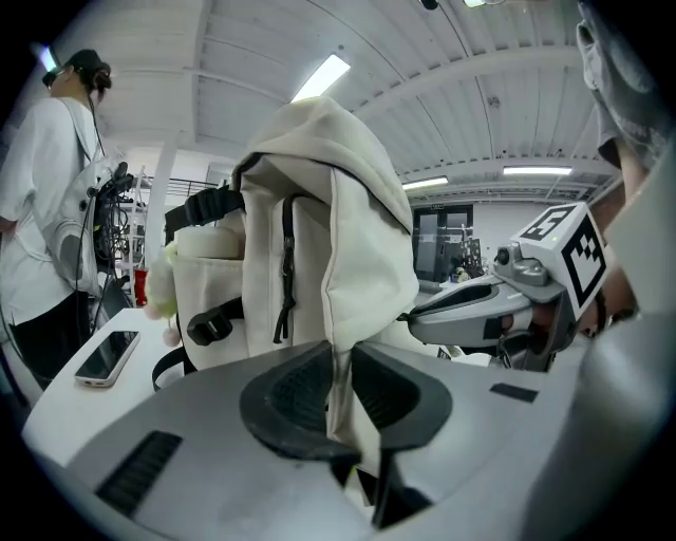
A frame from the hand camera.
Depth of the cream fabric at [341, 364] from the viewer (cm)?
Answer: 10.3 centimetres.
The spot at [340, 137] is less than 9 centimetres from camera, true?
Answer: Nope.
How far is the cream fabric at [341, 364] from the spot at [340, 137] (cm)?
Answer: 18.8 centimetres.
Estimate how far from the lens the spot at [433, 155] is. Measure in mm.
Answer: 2354 millimetres.
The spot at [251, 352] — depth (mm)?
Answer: 136 millimetres.
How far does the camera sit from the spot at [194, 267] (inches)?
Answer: 4.6 inches.
